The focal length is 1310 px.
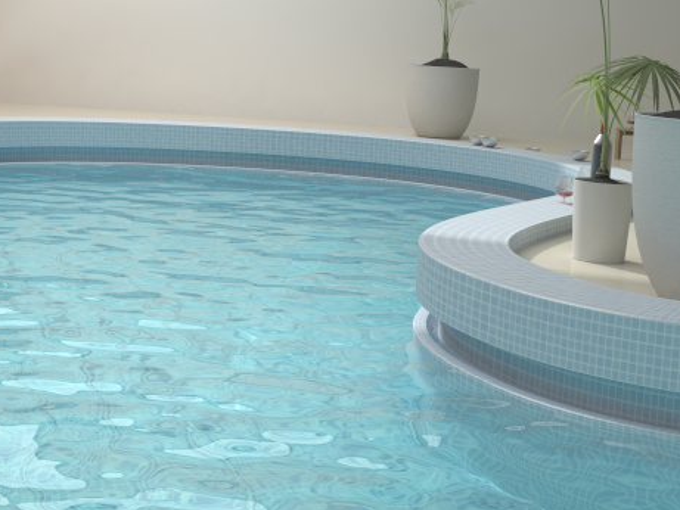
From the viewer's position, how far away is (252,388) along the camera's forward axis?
413cm

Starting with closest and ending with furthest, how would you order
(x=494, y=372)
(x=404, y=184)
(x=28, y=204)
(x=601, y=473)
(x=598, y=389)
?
1. (x=601, y=473)
2. (x=598, y=389)
3. (x=494, y=372)
4. (x=28, y=204)
5. (x=404, y=184)

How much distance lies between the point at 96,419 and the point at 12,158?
674 centimetres

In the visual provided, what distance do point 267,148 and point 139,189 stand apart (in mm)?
1924

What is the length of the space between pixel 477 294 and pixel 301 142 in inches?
247

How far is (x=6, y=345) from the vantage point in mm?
4441

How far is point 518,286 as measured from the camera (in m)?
4.28

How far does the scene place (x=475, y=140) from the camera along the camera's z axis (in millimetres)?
10127

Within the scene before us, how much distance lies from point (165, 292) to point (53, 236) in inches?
57.4

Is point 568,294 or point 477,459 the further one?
point 568,294

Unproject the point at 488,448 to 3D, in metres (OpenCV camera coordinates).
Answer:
(0.41, 0.53, 3.69)

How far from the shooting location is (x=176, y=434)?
3.62m

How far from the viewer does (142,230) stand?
7.11 m

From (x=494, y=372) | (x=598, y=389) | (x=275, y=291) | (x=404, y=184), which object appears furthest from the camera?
(x=404, y=184)

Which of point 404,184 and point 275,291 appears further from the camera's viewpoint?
point 404,184

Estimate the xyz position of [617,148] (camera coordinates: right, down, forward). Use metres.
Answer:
(2.22, -0.86, 10.59)

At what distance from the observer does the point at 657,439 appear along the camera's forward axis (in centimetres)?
389

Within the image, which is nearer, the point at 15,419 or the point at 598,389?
the point at 15,419

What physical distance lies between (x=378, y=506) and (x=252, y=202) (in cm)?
550

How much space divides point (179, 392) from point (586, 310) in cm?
126

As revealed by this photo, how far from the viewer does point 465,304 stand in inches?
177

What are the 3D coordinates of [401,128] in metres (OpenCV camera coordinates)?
(0.60, -1.23, 12.75)

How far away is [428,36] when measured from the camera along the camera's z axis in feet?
41.6
